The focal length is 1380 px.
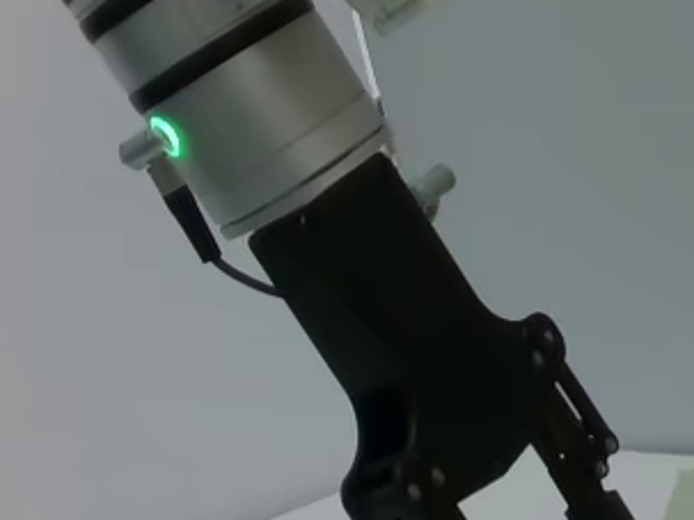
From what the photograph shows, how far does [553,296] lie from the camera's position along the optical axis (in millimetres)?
843

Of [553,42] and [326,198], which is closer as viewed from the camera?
[326,198]

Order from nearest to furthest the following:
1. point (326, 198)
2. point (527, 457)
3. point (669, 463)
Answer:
point (326, 198) → point (669, 463) → point (527, 457)

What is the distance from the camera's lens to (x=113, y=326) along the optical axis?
87.1 cm

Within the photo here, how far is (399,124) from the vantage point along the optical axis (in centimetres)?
94.2

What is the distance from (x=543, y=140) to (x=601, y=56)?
0.255 ft

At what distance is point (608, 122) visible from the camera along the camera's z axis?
2.499ft

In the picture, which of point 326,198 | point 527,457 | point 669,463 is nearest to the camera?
point 326,198

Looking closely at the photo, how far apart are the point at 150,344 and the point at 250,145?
543 millimetres

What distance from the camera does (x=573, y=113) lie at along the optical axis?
78.5 centimetres

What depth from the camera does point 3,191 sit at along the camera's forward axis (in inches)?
33.35

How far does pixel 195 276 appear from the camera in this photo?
893 millimetres

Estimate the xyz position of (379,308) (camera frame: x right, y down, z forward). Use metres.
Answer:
(0.008, 0.012, 0.360)

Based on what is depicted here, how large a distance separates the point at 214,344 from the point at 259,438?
68 millimetres

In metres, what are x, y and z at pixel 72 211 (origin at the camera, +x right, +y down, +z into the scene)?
(-0.164, -0.030, 0.863)

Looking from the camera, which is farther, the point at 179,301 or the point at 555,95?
the point at 179,301

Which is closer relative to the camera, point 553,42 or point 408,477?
point 408,477

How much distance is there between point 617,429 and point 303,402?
0.213m

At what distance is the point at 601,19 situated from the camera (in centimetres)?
74.6

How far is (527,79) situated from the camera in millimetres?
813

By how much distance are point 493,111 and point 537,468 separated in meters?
0.220

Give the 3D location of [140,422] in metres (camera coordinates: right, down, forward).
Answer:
(-0.124, 0.099, 0.875)

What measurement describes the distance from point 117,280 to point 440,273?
0.531 meters
